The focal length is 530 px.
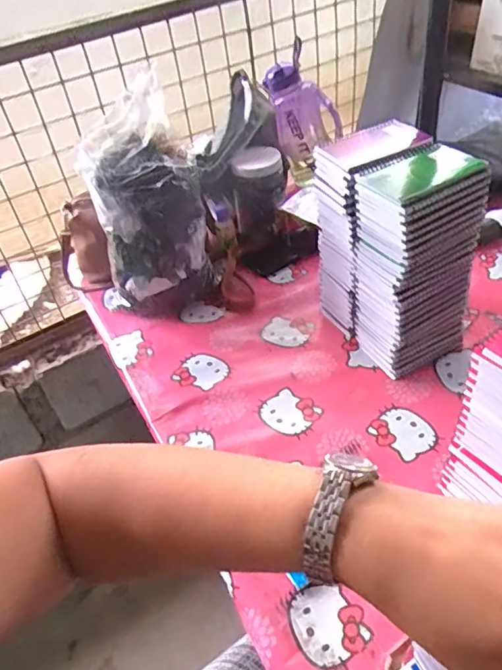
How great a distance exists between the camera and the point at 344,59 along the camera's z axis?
118.5 centimetres

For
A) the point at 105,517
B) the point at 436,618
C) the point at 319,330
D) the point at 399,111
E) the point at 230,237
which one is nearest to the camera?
the point at 436,618

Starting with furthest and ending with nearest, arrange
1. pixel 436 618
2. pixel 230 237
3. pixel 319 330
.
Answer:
1. pixel 230 237
2. pixel 319 330
3. pixel 436 618

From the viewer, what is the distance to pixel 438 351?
769 millimetres

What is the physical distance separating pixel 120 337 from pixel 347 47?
0.829 metres

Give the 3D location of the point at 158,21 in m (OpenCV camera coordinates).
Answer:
(-0.166, -0.561, 0.940)

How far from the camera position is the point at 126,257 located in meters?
0.853

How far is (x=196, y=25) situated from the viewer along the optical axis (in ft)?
3.274

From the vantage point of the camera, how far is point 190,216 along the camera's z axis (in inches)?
32.34

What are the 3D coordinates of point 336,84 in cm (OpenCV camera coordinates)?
(19.8, -57.7, 120.9)

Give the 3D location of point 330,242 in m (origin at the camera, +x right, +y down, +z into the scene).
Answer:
(0.119, -0.138, 0.784)

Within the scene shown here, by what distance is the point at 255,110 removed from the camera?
3.210ft

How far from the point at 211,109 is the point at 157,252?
1.375 feet

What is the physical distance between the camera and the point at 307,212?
1.061 metres

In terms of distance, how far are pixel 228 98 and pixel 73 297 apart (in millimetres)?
1398

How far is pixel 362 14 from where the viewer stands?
114.7 cm

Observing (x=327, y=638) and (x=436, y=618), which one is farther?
(x=327, y=638)

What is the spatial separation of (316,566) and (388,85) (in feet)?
4.185

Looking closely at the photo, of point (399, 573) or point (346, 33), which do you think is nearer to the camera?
point (399, 573)

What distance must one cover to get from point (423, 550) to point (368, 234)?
49.1 cm

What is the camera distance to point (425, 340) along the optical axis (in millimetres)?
740

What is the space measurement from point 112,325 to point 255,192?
36.6 centimetres
